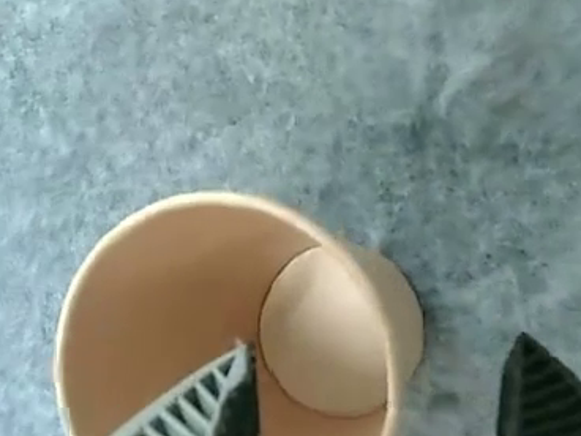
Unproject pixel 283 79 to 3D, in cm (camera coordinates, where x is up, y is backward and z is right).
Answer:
(4.5, -23.6, -0.2)

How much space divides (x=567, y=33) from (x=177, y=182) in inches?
5.17

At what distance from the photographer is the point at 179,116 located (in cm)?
24.8

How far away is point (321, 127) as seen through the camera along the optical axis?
0.229 m

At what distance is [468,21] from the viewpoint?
21.6cm

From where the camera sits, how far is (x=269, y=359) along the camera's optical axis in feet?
0.744

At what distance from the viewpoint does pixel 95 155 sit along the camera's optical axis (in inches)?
10.18

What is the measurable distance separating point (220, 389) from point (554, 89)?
0.142m

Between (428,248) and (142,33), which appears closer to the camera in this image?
(428,248)

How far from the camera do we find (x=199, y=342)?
20.1cm

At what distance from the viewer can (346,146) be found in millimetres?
225

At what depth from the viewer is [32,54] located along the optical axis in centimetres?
27.3

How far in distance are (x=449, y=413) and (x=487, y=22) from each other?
4.58 inches

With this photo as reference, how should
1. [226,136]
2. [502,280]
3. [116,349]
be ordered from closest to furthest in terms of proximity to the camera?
[116,349] < [502,280] < [226,136]

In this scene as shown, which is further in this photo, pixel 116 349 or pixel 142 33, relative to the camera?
pixel 142 33

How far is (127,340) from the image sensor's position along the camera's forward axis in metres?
0.178

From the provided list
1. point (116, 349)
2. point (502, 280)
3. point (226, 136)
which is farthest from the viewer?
point (226, 136)

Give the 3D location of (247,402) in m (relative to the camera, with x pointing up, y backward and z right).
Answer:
(-0.031, -0.118, -0.007)

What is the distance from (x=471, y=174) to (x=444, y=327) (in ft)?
0.152

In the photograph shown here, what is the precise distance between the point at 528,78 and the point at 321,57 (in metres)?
0.065

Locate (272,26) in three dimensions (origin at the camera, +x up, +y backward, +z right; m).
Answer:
(0.063, -0.240, -0.006)

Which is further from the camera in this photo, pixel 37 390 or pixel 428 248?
pixel 37 390

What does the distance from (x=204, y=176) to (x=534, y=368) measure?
15.0 cm
